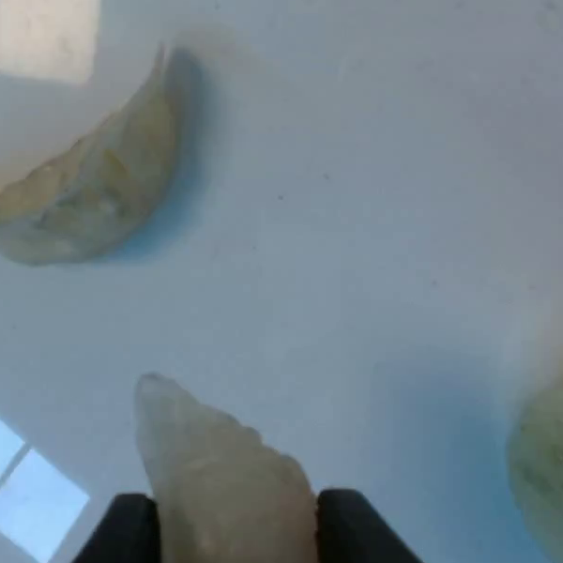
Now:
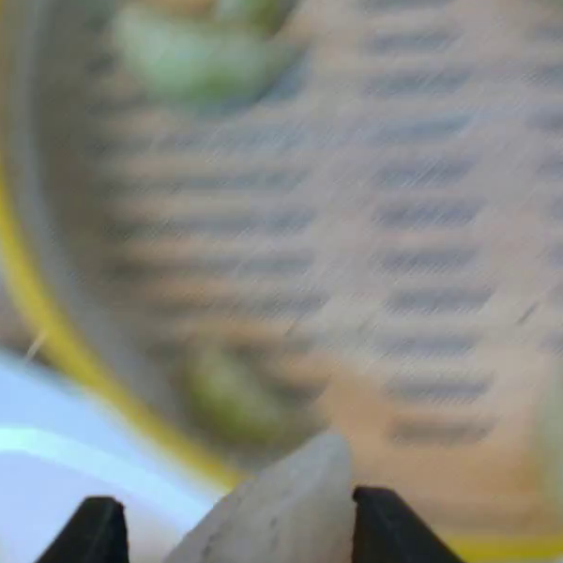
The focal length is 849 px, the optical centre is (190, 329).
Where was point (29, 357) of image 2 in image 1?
out of view
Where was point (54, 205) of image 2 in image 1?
out of view
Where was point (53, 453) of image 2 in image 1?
out of view
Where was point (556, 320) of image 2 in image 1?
out of view
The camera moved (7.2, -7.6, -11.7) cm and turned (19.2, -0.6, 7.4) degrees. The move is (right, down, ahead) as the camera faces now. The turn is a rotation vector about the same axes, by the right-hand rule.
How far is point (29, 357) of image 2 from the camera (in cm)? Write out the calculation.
Same point in image 1: out of view, so can't triangulate
Depth by eye: about 30.3 cm
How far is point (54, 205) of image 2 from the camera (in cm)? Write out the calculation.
Same point in image 1: out of view, so can't triangulate
Depth by eye: about 27.2 cm
